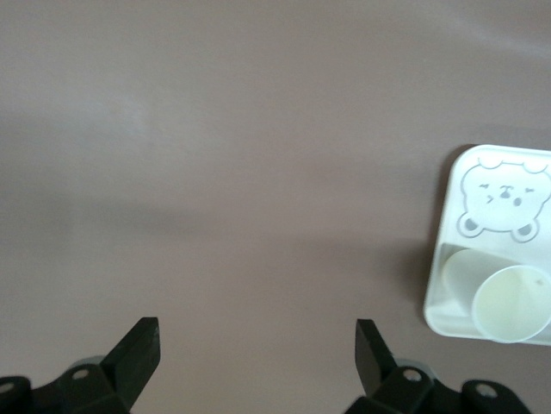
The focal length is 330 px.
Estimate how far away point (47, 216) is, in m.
0.375
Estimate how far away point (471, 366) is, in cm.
40.8
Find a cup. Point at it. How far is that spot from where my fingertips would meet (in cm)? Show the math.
Where the fingertips would meet: pixel (257, 337), depth ≈ 16.4 cm
Cup: pixel (498, 310), depth ≈ 32.7 cm
Forward = object depth − fingertip depth = 32.7 − 16.4 = 16.3 cm
Right of the fingertips ≈ 22.8 cm
Down from the fingertips ≈ 3.7 cm
Total distance = √(forward² + right² + down²) = √(16.3² + 22.8² + 3.7²) = 28.3 cm
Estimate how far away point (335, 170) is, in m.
0.366
